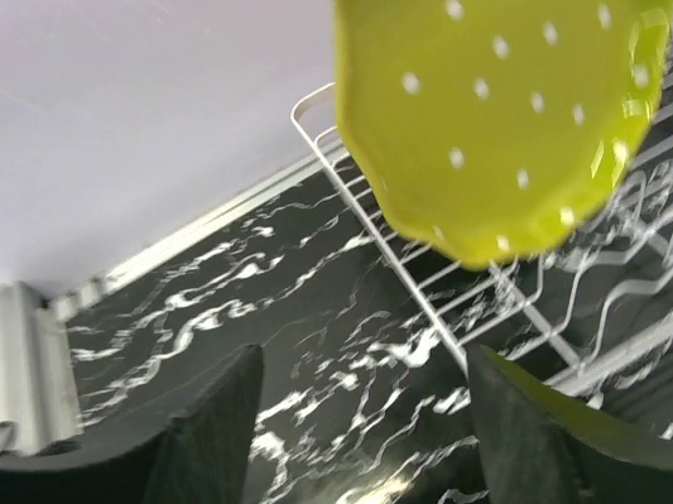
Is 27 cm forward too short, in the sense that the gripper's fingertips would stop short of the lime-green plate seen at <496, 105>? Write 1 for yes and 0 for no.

0

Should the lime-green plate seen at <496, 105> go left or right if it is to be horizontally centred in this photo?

left

